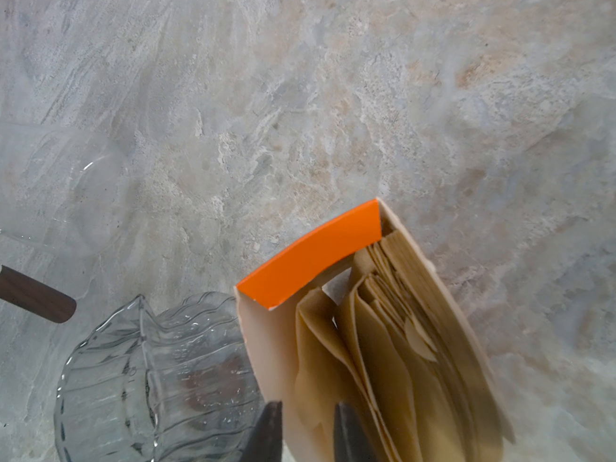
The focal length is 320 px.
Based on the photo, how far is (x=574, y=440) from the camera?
0.154 metres

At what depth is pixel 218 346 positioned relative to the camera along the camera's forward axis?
0.606 ft

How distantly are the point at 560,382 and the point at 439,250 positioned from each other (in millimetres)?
84

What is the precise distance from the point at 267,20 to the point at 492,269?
25.0cm

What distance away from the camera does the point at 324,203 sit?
22.7cm

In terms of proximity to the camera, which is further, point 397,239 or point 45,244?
point 45,244

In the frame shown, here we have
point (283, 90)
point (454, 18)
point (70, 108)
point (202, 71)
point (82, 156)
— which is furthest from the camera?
point (70, 108)

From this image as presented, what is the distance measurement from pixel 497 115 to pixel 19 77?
1.905ft

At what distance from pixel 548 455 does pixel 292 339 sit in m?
0.152

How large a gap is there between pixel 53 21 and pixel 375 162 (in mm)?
480

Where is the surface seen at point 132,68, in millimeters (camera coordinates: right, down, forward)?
(-184, -160, 338)

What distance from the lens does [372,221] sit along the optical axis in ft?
0.327

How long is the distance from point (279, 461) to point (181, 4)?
378mm

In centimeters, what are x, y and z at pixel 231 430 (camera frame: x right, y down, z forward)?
(-4.4, 10.6, 17.8)

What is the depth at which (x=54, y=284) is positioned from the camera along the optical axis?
0.343 m

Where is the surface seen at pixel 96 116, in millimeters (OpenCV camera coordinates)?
(-233, -118, 353)

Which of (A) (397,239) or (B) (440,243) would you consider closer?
(A) (397,239)

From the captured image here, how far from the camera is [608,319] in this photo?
0.156 meters

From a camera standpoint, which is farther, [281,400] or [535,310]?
[535,310]

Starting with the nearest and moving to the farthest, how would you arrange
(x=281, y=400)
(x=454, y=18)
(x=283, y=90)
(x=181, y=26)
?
(x=281, y=400), (x=454, y=18), (x=283, y=90), (x=181, y=26)

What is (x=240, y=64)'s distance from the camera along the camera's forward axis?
27.8cm

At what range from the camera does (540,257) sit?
0.171m

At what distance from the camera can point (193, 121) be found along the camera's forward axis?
11.47 inches
